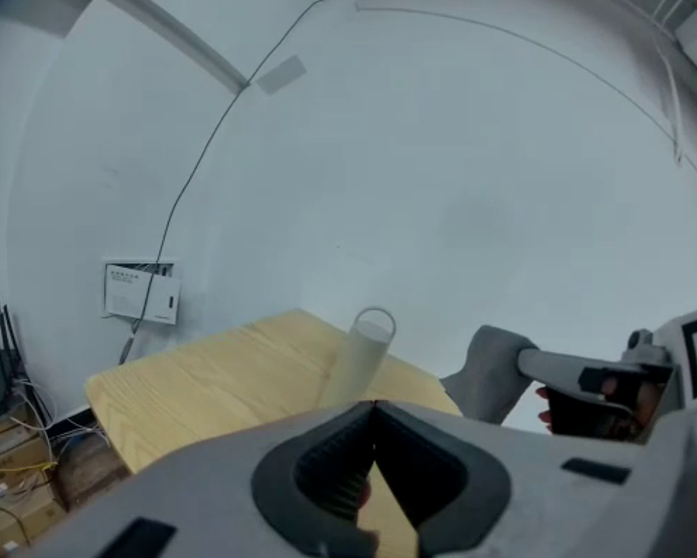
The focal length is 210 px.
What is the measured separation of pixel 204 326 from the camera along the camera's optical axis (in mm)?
911

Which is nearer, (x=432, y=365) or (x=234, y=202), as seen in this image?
(x=432, y=365)

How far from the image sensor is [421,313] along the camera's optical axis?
1.997 feet

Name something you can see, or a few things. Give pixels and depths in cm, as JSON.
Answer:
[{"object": "container", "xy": [359, 354], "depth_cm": 25.8}]

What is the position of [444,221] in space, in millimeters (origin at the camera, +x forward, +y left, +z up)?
(578, -278, 171)

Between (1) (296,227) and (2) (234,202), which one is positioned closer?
(1) (296,227)

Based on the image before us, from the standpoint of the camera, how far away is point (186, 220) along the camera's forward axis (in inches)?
30.78

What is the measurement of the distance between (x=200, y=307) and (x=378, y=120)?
3.468 ft

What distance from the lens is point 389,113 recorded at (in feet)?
2.02

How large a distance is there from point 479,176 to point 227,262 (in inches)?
38.39

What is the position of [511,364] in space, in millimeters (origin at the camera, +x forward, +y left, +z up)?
(153, -149, -77)

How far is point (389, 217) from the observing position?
62.9 centimetres

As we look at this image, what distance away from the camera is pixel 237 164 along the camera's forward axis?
2.662 ft

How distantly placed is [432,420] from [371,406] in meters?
0.03

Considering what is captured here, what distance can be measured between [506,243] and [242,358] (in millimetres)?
727

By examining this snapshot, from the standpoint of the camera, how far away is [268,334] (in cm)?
49.7

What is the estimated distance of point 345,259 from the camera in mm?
679

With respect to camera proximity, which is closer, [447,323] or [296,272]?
[447,323]
